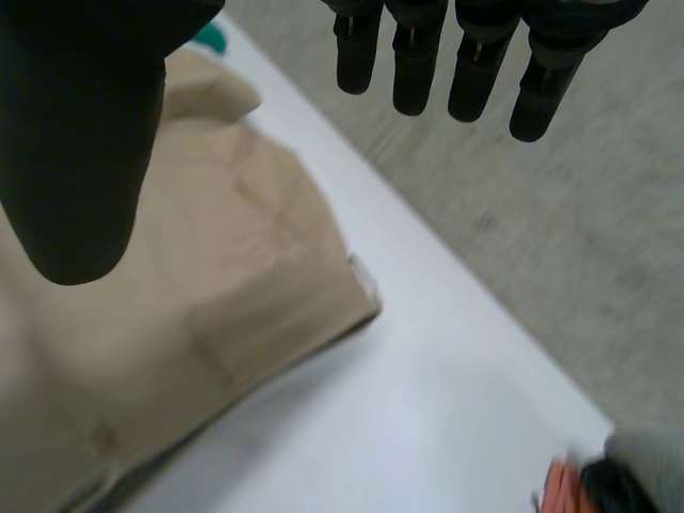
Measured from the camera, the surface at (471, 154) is 0.630 m away.
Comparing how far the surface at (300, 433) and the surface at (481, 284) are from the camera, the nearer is the surface at (300, 433).
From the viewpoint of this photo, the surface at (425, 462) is 0.311 m away.
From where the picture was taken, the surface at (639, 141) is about 0.523 m away.
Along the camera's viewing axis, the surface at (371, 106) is 0.697 m out.
